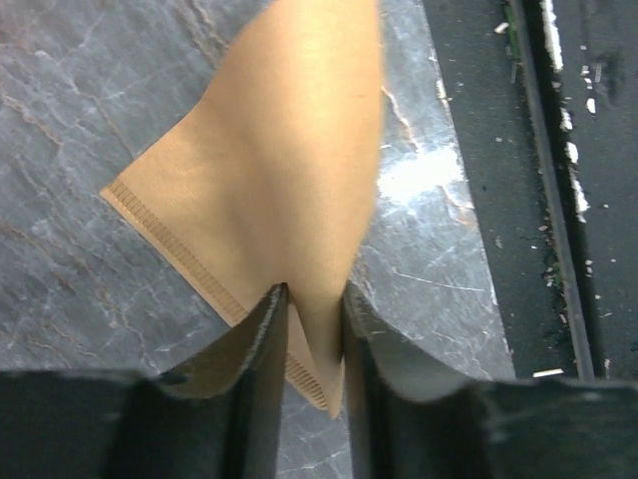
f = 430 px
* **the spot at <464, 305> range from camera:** 15cm.
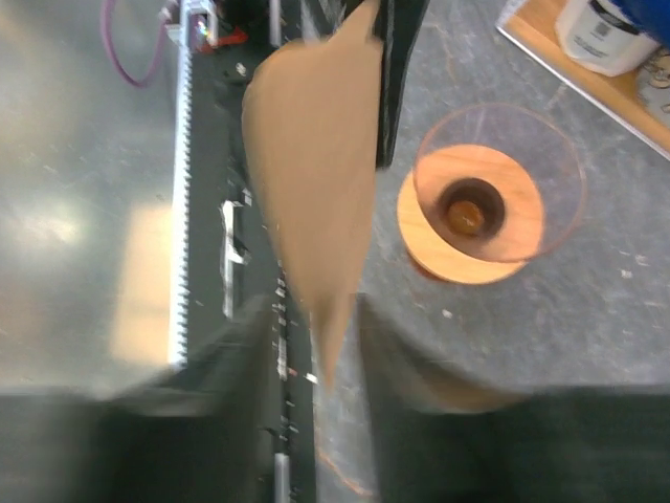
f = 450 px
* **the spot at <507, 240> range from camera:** 38cm.
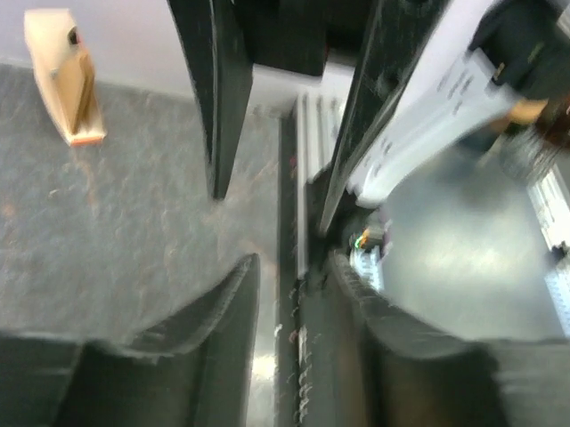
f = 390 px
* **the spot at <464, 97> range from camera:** 38cm.
